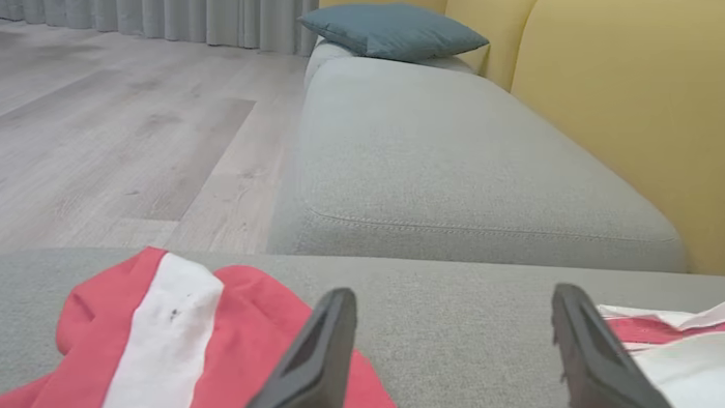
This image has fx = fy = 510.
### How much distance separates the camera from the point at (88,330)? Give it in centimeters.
Approx. 25.6 centimeters.

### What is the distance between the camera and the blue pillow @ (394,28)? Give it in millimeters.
Approx. 1660 millimeters.

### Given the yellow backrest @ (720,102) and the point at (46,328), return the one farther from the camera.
The yellow backrest @ (720,102).

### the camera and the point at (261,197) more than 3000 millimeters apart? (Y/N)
N.

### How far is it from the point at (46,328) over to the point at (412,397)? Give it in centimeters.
Approx. 22.6 centimeters.

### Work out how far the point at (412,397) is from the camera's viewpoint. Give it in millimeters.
Approx. 271 millimeters.

